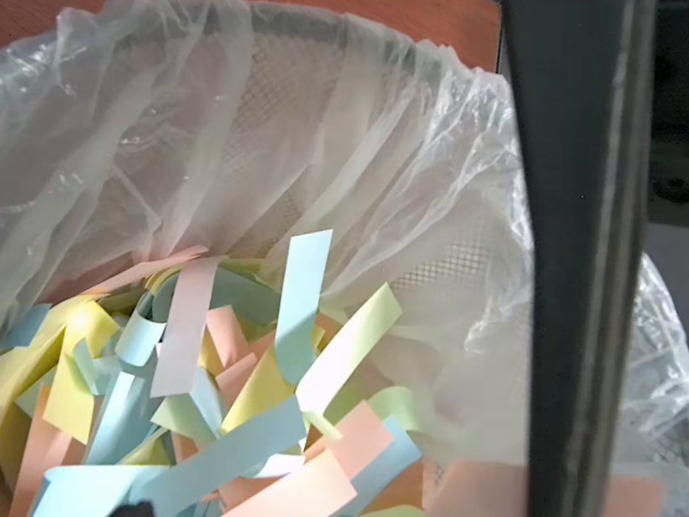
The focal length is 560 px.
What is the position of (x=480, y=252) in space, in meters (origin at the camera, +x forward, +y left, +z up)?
(0.207, -0.051, 0.003)

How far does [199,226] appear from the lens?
0.236 metres

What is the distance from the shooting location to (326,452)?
21.6 cm

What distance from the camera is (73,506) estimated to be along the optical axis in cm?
20.6

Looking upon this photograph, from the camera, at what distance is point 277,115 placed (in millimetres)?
185

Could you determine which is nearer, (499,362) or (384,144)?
(384,144)

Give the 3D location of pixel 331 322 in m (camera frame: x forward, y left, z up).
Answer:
(0.256, 0.005, -0.026)

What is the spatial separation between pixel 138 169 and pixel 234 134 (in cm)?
3.2

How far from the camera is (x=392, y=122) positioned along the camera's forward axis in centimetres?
18.7

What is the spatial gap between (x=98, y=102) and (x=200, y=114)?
1.29 inches

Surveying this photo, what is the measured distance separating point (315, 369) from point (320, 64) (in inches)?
4.50

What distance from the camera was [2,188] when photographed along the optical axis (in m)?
0.139

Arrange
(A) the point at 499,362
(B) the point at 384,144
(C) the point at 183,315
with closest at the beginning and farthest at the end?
(B) the point at 384,144
(A) the point at 499,362
(C) the point at 183,315

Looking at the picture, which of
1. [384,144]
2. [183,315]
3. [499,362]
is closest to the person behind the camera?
[384,144]

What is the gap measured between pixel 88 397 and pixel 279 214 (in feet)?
0.328

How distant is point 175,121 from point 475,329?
0.132 m

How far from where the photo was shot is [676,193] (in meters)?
0.111

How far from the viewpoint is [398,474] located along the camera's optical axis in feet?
0.759

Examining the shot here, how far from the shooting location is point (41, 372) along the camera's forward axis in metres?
0.235

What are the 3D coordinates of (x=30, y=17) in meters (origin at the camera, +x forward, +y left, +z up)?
(0.395, 0.224, 0.163)

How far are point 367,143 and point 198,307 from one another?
10.9 cm

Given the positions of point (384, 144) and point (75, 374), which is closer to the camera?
point (384, 144)
